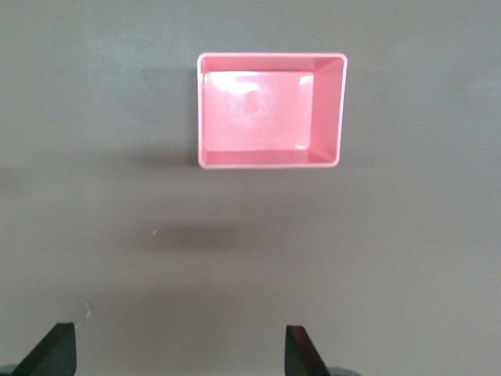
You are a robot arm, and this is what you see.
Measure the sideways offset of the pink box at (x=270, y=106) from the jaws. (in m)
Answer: Right 0.086 meters.
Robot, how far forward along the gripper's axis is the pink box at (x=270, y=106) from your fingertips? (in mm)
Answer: About 267 millimeters.
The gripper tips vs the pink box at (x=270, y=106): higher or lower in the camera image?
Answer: Lower.
